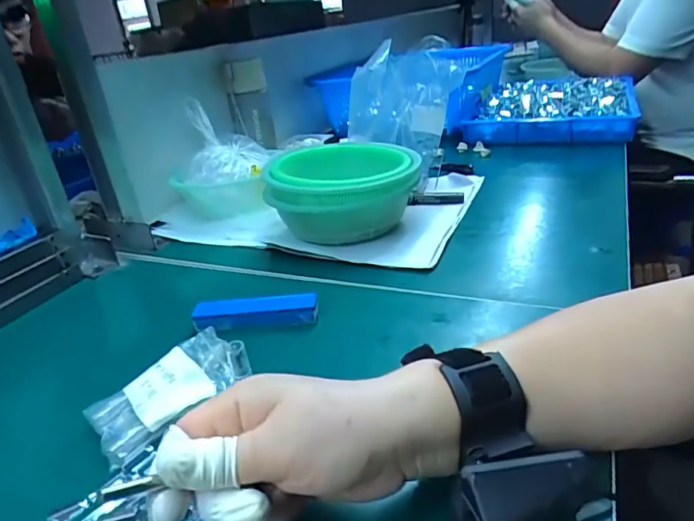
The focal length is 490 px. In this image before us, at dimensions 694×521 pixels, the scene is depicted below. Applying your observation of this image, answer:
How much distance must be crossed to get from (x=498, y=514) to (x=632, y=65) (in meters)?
1.180

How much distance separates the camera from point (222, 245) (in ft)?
2.052

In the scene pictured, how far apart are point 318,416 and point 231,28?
100.9cm

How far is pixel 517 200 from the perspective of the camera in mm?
651

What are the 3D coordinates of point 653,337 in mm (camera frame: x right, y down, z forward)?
(171, 43, 275)

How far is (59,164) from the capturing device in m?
0.898

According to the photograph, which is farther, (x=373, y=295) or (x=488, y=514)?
(x=373, y=295)

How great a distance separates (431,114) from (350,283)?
0.380m

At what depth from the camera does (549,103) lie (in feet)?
2.882

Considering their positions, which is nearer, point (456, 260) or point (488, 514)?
point (488, 514)

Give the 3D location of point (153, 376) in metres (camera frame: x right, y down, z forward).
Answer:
(-0.143, 0.086, 0.364)

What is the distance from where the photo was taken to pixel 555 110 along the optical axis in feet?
2.832

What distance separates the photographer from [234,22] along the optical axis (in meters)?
1.016

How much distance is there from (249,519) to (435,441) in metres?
0.091

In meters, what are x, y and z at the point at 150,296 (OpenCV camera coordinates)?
(-0.215, 0.039, 0.538)

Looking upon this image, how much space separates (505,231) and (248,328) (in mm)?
325

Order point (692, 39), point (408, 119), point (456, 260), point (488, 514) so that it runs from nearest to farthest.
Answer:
point (488, 514)
point (456, 260)
point (408, 119)
point (692, 39)

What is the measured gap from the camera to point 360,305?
1.496 feet

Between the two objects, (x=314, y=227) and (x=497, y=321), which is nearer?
(x=497, y=321)

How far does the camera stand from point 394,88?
2.582 feet

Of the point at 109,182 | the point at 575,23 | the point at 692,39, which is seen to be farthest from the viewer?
the point at 575,23

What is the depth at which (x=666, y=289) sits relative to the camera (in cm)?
30.5

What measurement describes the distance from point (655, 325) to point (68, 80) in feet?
2.059
